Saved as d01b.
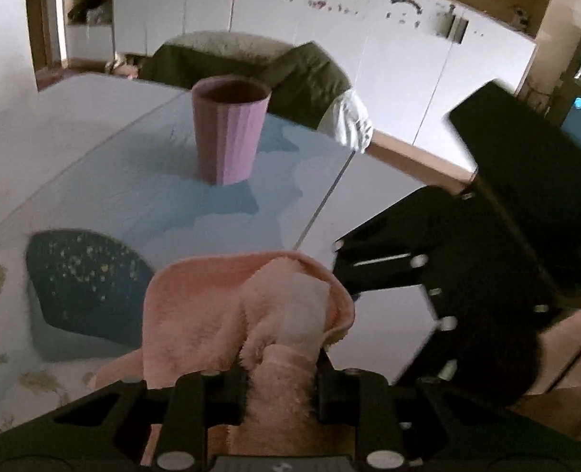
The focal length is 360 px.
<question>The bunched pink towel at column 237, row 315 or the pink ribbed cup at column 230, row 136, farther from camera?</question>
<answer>pink ribbed cup</answer>
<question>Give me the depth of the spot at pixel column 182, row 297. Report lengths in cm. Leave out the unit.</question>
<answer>17.0</answer>
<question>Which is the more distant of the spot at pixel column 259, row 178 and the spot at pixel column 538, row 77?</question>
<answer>spot at pixel column 538, row 77</answer>
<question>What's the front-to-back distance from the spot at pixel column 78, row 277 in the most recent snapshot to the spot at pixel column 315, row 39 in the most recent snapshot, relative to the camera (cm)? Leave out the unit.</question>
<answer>152.6</answer>
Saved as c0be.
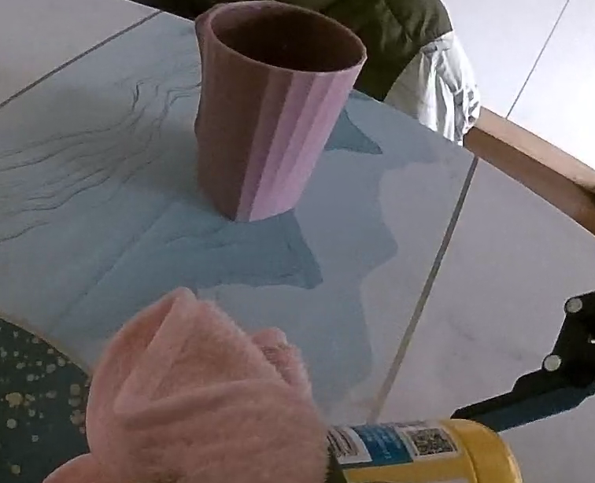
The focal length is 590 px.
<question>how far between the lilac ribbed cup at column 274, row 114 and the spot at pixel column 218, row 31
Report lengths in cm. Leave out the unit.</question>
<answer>5.8</answer>
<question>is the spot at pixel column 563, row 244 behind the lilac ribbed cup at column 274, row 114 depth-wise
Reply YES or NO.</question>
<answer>YES</answer>
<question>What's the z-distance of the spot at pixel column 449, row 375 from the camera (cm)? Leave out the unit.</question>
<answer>29.1</answer>
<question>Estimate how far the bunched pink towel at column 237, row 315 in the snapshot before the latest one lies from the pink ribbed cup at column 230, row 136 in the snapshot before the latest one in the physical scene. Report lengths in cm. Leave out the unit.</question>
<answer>23.3</answer>
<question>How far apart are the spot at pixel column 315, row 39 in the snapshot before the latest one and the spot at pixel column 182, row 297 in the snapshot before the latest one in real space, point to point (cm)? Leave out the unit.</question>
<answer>200.2</answer>
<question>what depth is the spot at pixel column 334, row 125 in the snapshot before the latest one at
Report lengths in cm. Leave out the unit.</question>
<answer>67.1</answer>
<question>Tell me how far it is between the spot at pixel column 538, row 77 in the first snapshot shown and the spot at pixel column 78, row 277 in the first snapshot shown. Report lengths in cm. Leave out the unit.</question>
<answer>235.4</answer>
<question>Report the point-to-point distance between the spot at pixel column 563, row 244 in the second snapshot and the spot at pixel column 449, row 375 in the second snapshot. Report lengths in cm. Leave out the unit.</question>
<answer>17.5</answer>
